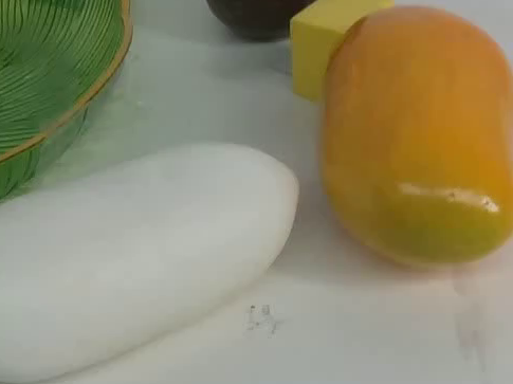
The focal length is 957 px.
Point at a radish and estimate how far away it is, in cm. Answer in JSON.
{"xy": [113, 256], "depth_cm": 28.1}
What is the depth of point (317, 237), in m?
0.340
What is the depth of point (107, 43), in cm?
41.5
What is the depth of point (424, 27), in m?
0.319
